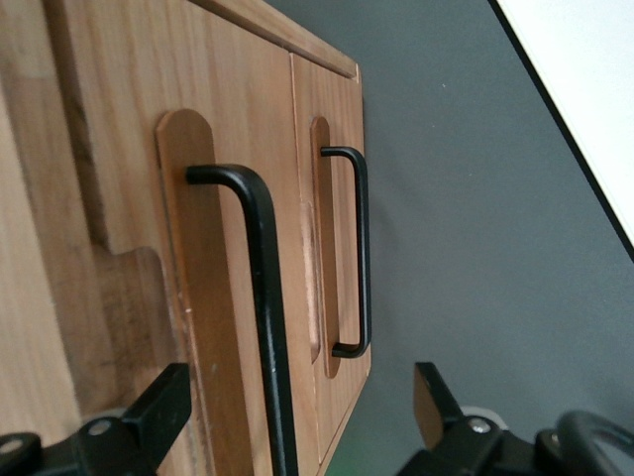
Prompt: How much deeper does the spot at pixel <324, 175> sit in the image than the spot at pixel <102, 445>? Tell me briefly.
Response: 0.199 metres behind.

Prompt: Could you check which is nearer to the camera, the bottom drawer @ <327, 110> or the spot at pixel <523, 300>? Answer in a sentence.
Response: Pretty sure it's the bottom drawer @ <327, 110>.

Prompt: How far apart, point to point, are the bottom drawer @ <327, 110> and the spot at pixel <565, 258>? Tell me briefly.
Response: Somewhere around 0.261 metres.

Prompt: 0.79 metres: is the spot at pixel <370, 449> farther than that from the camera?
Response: nope

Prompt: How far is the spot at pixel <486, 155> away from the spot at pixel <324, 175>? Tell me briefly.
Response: 0.173 metres or so.

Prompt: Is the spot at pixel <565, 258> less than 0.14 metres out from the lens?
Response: nope

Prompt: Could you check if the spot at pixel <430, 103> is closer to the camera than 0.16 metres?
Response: nope

